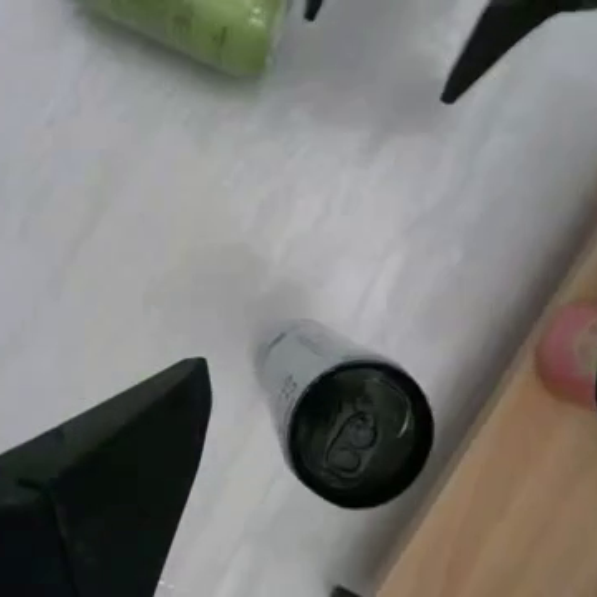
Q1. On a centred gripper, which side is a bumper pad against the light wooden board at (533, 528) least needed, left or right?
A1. left

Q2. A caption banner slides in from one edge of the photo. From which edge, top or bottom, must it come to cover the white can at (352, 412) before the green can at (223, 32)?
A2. bottom

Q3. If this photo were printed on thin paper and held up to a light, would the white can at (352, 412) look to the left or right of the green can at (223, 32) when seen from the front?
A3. right

